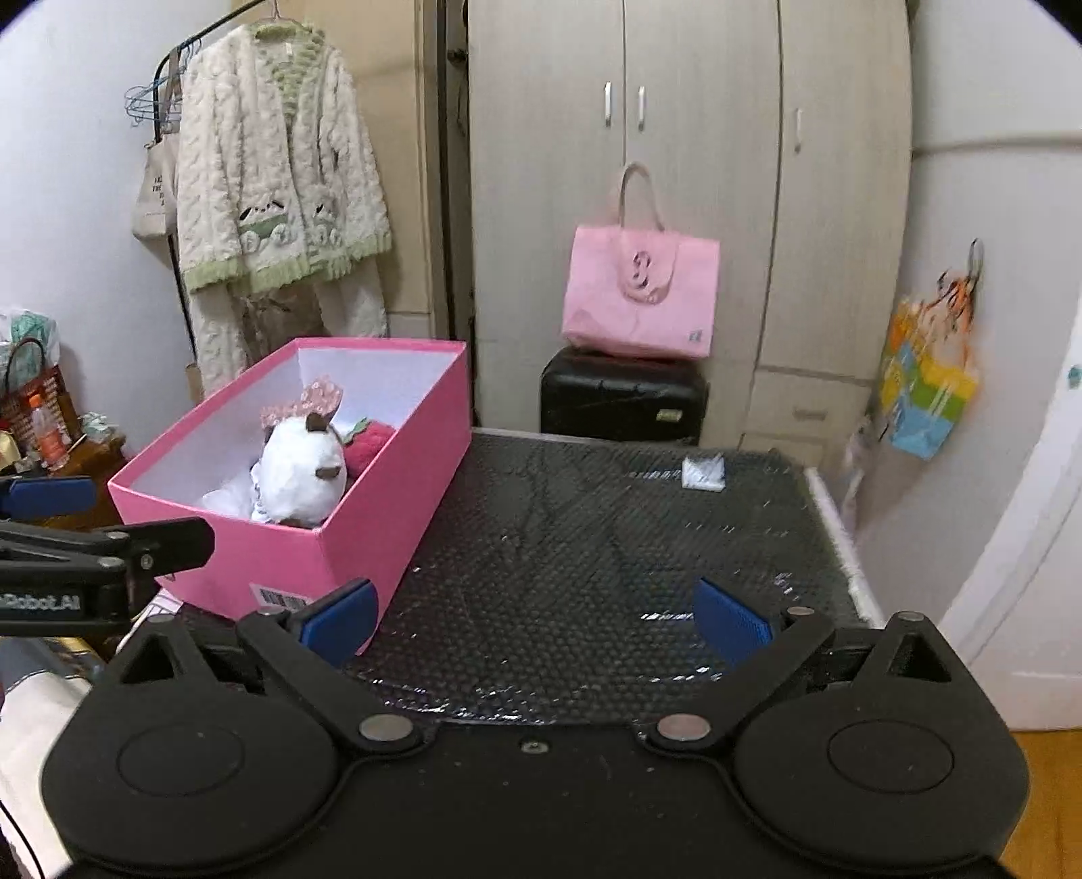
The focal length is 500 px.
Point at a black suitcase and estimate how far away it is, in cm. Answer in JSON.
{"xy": [592, 395], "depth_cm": 102.3}
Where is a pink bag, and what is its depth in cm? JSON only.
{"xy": [640, 294], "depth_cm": 98.7}
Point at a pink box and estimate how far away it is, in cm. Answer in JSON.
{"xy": [411, 386], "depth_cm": 50.1}
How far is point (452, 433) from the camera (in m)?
0.458
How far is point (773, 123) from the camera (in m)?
0.813
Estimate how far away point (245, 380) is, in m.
0.423
